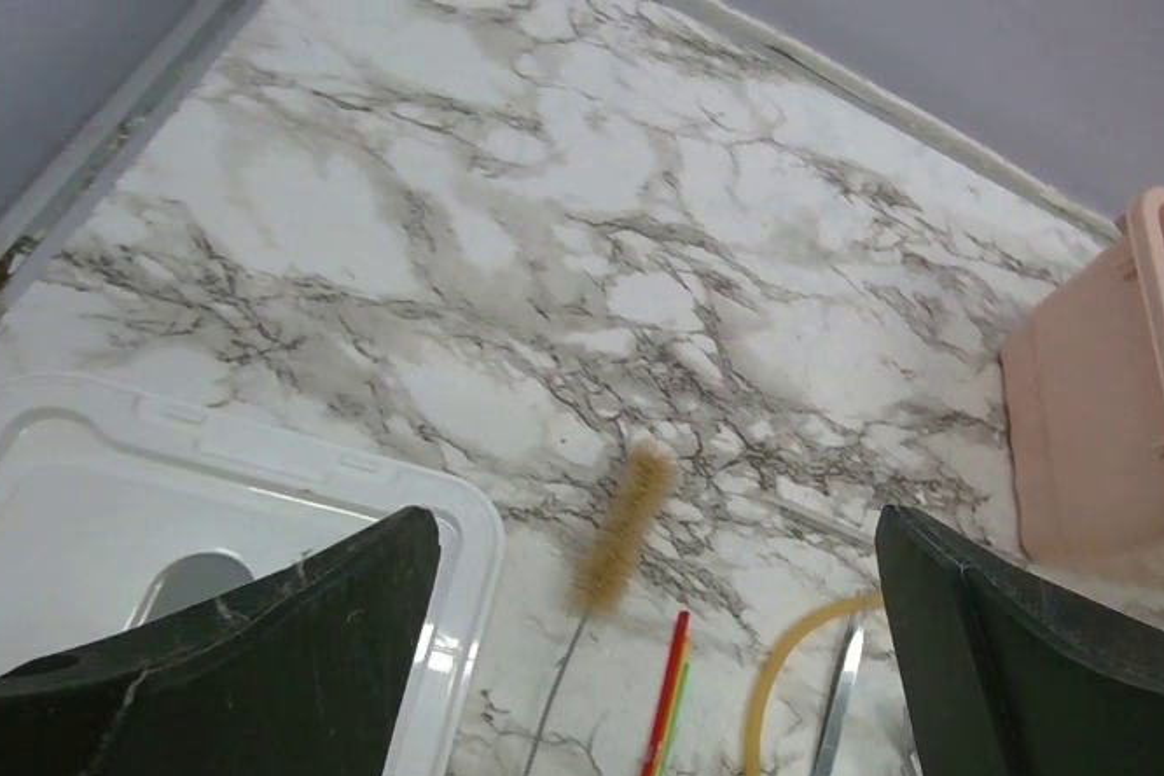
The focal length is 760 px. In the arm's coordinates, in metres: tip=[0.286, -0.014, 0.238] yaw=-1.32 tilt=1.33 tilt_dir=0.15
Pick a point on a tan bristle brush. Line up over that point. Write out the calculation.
Tan bristle brush: pixel (645, 481)
Going straight down, the gripper lands at: (490, 669)
Offset right in the image: about 0.063 m
Offset up in the image: about 0.090 m
Image right, in the arm's axes = (cos(yaw), sin(yaw)) = (cos(-1.32), sin(-1.32)) = (0.248, -0.969)
Image up, in the arm's axes = (-sin(yaw), cos(yaw)) = (0.969, 0.248)
Move = offset right * image right + offset up * image up = 0.063 * (0.248, -0.969) + 0.090 * (0.969, 0.248) = (0.103, -0.039) m
Target = tip + move = (0.286, -0.014) + (0.103, -0.039) = (0.389, -0.053) m
Distance to move = sqrt(0.103^2 + (-0.039)^2) = 0.110 m
Lined up before the move (within 0.02 m)? 0.110 >= 0.02, so no
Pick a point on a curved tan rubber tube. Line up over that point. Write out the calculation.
Curved tan rubber tube: pixel (852, 607)
Going straight down, the gripper lands at: (490, 669)
Offset right in the image: about 0.191 m
Offset up in the image: about 0.042 m
Image right, in the arm's axes = (cos(yaw), sin(yaw)) = (cos(-1.32), sin(-1.32)) = (0.248, -0.969)
Image up, in the arm's axes = (-sin(yaw), cos(yaw)) = (0.969, 0.248)
Move = offset right * image right + offset up * image up = 0.191 * (0.248, -0.969) + 0.042 * (0.969, 0.248) = (0.088, -0.175) m
Target = tip + move = (0.286, -0.014) + (0.088, -0.175) = (0.374, -0.189) m
Distance to move = sqrt(0.088^2 + (-0.175)^2) = 0.196 m
Lined up before the move (within 0.02 m)? 0.196 >= 0.02, so no
